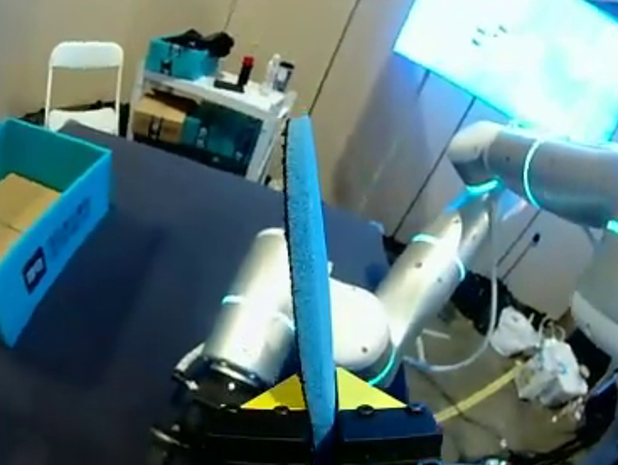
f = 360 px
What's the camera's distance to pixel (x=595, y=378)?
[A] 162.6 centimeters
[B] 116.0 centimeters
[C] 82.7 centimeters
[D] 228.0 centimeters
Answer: [A] 162.6 centimeters
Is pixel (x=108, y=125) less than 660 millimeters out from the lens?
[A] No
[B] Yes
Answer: [A] No
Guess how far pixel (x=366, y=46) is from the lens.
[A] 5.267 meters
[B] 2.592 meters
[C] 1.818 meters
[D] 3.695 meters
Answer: [C] 1.818 meters
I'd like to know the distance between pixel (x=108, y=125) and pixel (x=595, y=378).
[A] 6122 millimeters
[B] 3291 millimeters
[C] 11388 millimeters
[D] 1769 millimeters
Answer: [B] 3291 millimeters
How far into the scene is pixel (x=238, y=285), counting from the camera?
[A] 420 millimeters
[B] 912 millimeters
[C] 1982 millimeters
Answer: [A] 420 millimeters
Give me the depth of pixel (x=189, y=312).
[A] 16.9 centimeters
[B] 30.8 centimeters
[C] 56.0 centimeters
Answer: [C] 56.0 centimeters
